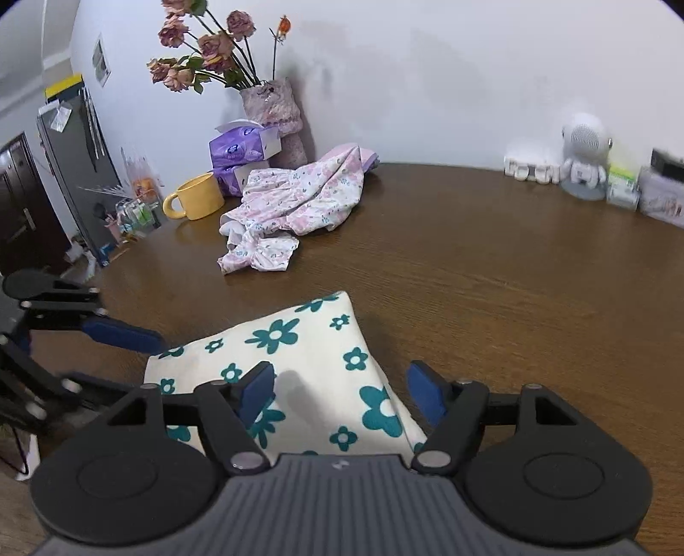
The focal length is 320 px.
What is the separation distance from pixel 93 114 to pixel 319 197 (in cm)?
289.3

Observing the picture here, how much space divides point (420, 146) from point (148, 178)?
181.3 cm

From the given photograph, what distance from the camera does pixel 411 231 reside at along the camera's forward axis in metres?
0.394

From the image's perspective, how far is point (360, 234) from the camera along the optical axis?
416 mm

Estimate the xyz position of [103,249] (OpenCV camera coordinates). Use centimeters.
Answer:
(-208.7, -35.6, 222.7)

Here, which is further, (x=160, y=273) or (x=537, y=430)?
(x=160, y=273)

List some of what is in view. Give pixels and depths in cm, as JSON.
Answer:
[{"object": "brown wooden table", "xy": [492, 278], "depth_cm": 29.1}, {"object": "yellow mug", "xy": [199, 196], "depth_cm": 62.1}, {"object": "fridge", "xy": [81, 171], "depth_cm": 195.6}]

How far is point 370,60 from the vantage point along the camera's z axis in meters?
0.540

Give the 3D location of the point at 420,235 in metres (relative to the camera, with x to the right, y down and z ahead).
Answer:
(0.097, -0.068, 0.382)

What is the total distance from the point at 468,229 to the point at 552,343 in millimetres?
196

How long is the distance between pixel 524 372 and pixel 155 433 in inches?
8.99

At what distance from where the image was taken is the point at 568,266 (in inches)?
10.87

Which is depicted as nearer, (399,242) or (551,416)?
(551,416)

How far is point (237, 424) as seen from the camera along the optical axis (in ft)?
0.230

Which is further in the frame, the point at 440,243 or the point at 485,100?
the point at 485,100

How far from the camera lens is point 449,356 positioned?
0.233 m

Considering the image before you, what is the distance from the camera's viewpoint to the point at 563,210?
0.362m

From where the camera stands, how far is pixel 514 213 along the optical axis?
0.382m
